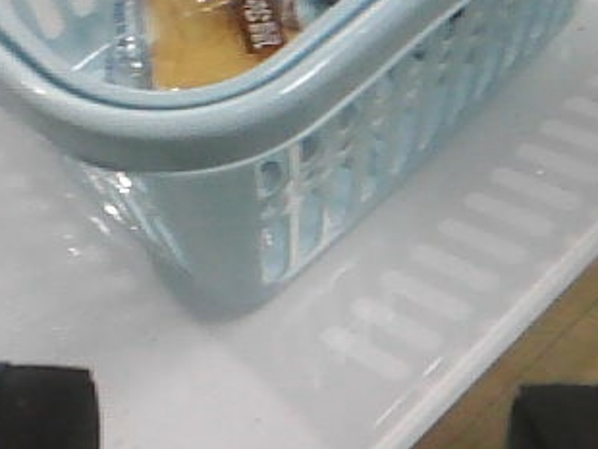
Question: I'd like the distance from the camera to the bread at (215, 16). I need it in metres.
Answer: Somewhere near 0.430 metres.

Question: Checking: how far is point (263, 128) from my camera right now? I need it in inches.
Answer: It's about 9.6 inches away.

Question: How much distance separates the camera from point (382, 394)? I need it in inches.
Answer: Around 15.6 inches.

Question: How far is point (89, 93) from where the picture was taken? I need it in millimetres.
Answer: Approximately 245 millimetres.

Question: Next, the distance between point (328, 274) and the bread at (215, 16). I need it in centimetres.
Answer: About 12.8 centimetres.

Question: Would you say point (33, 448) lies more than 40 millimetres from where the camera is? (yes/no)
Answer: Yes

